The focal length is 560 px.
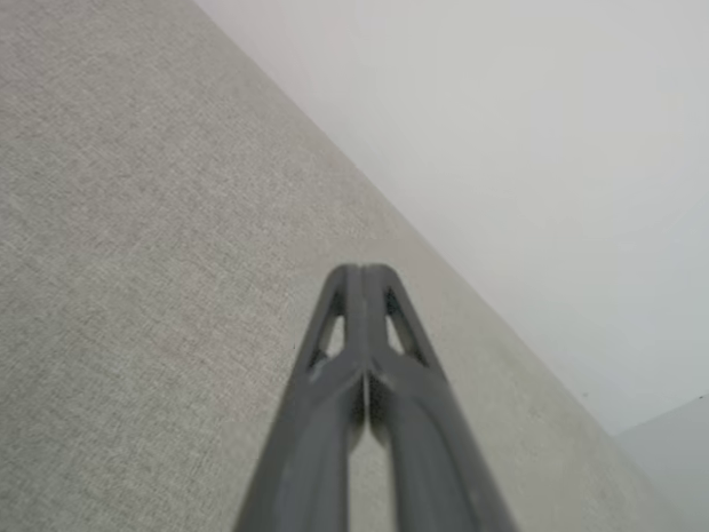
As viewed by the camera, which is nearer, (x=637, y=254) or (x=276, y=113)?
(x=276, y=113)

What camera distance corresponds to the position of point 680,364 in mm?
818

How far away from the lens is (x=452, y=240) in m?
0.731

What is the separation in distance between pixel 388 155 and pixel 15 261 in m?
0.510

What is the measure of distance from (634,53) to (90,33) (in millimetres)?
507

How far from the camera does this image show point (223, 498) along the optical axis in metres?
0.217

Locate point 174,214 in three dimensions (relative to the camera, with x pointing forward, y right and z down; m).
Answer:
(0.268, -0.085, -0.025)

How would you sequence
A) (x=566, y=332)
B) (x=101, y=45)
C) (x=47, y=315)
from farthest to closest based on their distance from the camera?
(x=566, y=332) → (x=101, y=45) → (x=47, y=315)

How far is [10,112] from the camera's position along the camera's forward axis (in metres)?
0.231

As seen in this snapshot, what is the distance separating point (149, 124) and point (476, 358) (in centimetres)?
27.4

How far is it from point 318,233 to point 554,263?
1.567ft

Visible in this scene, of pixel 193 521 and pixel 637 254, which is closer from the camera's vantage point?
pixel 193 521

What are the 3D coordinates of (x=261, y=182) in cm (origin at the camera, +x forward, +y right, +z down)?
(33.7, -5.6, -5.1)

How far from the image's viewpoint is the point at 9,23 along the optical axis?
0.259 m

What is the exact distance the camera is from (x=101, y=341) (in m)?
0.210

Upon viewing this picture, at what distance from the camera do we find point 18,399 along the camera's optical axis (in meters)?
0.182

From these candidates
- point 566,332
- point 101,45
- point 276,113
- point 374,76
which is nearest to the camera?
point 101,45

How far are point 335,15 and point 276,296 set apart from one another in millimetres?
400

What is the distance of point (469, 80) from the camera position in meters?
0.599

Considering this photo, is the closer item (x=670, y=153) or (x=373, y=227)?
(x=373, y=227)

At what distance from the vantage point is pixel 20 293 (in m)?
0.197

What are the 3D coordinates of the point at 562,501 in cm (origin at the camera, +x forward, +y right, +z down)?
(40.1, 14.1, 15.9)

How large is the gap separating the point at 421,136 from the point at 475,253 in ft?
0.593
